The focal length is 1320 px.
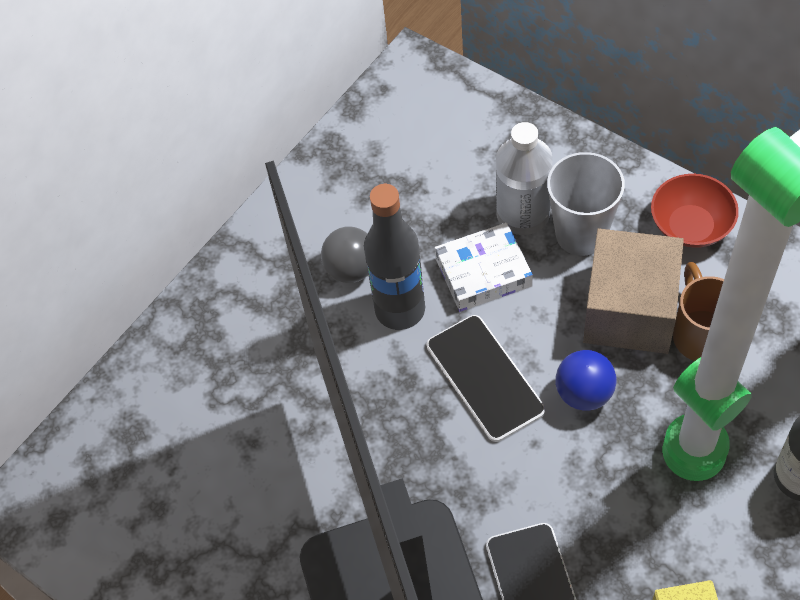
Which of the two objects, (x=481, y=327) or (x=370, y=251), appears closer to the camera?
(x=370, y=251)

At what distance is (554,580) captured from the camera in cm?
136.6

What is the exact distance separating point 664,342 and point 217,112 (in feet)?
1.942

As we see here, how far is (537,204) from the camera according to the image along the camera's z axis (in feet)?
5.061

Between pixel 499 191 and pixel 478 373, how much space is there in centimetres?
21.9

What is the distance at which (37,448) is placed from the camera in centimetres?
149.3

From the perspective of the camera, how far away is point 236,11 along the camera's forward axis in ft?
4.943

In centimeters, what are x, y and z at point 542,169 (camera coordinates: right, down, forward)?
(16.2, -14.8, 149.7)

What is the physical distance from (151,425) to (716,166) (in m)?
0.857

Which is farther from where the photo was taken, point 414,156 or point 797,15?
point 414,156

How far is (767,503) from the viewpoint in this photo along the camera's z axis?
1.400m

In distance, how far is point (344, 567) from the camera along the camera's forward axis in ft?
4.550

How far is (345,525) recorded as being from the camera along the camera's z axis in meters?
1.412

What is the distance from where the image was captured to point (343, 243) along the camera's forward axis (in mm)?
1525

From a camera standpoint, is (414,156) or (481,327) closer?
(481,327)

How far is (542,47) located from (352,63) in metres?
0.278

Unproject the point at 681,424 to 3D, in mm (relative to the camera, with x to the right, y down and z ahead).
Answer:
(302, 134, 1415)
